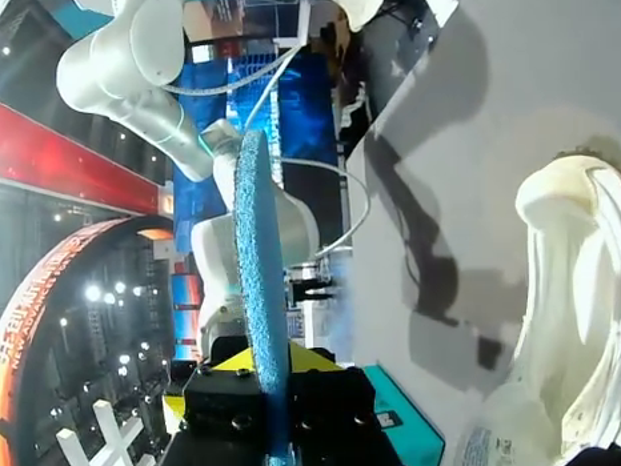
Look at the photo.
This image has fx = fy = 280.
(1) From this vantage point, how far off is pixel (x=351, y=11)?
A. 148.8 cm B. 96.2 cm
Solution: A
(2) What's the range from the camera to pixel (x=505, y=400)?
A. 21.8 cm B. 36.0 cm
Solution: A
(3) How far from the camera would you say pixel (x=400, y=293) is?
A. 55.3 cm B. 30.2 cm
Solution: A
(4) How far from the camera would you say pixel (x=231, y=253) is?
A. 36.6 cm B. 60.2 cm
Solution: A
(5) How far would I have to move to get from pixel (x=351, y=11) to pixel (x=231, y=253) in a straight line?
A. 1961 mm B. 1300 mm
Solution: A
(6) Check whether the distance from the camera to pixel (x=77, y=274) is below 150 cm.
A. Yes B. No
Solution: B
